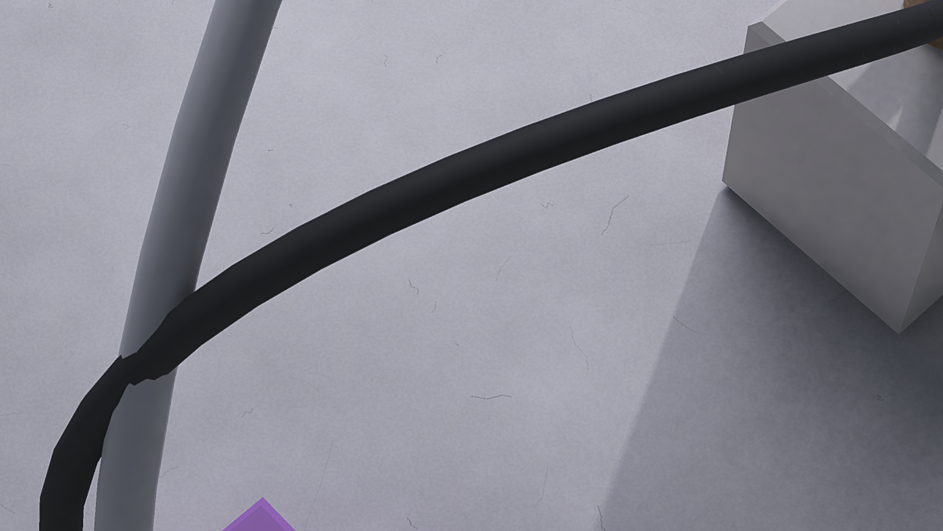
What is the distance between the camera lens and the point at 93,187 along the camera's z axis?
1.905 feet

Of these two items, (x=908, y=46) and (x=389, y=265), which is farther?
(x=389, y=265)

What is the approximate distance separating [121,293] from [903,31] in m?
0.21

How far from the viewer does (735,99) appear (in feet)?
1.32

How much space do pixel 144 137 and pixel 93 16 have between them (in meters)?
0.04

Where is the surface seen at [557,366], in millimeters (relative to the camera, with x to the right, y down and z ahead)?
(20, 24, 556)

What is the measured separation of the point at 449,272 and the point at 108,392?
185 millimetres

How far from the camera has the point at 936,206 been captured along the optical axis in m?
0.51

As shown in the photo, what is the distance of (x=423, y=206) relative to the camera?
37.9 centimetres

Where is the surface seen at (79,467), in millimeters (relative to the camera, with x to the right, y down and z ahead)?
(-68, 35, 404)

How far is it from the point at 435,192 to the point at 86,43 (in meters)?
0.25

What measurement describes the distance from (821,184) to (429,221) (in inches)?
3.86

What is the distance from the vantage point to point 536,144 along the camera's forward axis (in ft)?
1.26

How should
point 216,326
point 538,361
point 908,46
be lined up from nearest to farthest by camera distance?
1. point 216,326
2. point 908,46
3. point 538,361

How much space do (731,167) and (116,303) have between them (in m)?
0.15

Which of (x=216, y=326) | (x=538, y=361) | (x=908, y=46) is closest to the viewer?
(x=216, y=326)

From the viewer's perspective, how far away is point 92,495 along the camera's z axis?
0.54 m

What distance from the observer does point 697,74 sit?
1.309 ft

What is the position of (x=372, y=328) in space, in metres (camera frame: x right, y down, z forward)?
(-0.024, 0.015, 0.561)

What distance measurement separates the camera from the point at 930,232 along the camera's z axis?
516 mm

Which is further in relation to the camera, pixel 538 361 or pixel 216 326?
pixel 538 361

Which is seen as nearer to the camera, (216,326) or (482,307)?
(216,326)

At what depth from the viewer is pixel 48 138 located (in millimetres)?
588
